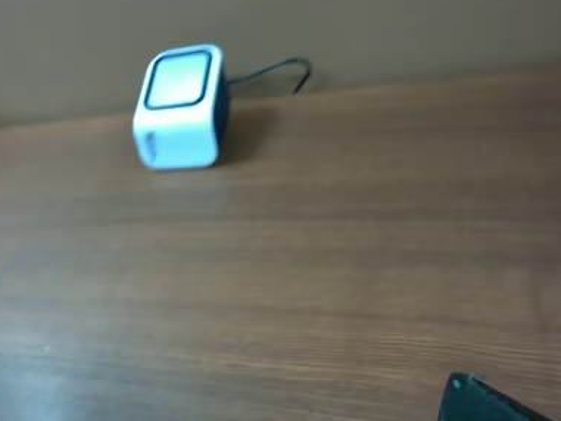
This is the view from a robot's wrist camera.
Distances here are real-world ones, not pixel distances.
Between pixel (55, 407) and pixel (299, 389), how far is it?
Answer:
17.1 cm
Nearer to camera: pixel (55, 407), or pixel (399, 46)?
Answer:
pixel (55, 407)
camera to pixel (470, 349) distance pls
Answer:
31.0 cm
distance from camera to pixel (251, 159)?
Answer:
50.9 cm
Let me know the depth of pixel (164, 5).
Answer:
55.5 cm
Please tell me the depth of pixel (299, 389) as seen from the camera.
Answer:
30.3 cm
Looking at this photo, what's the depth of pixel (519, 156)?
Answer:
44.4 cm
